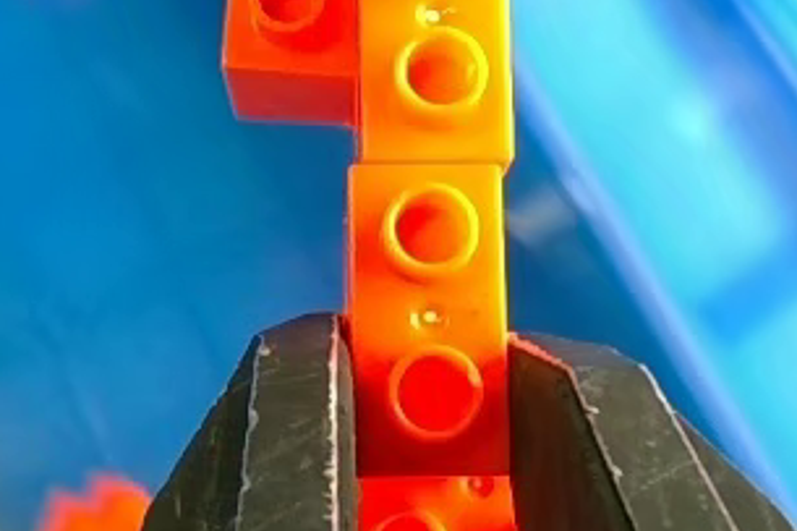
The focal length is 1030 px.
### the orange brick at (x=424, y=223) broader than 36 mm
No.

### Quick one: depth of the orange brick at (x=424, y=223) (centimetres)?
Somewhere near 11.0 cm.

